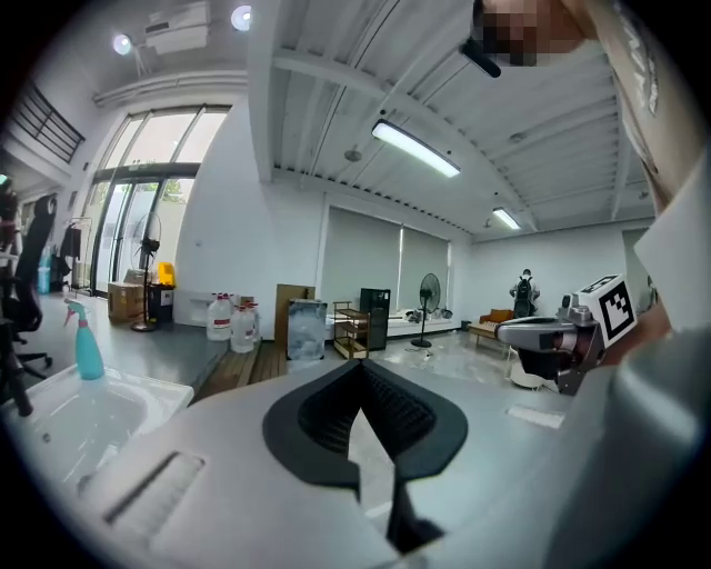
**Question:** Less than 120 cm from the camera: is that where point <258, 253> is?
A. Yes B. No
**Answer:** B

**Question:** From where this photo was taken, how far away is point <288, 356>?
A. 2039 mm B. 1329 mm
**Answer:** A

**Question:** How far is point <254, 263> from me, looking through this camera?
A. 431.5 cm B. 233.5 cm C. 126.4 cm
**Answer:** B

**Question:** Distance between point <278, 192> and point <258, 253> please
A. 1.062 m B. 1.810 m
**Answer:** A

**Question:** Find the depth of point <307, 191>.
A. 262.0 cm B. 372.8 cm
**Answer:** A

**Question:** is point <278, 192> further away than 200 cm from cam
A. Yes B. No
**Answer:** A

